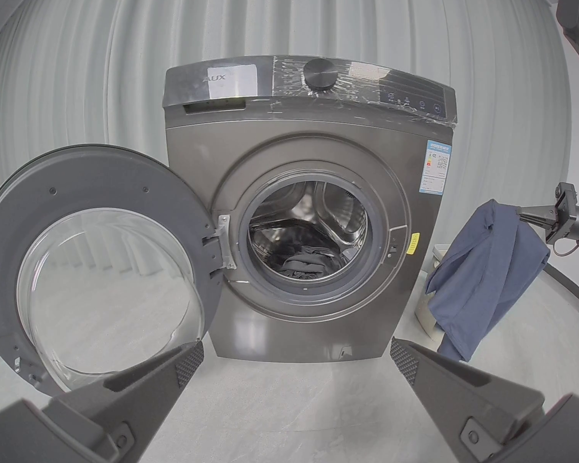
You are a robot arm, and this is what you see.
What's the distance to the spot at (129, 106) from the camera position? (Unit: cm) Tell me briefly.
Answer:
Depth: 71.9 cm.
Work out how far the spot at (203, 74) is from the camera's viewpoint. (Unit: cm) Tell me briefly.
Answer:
Roughly 29.5 cm from the viewpoint.
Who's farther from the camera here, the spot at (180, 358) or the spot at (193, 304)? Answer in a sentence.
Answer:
The spot at (193, 304) sits farther back.
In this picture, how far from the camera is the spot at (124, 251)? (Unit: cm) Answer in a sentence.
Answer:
I'd say 94.9 cm.
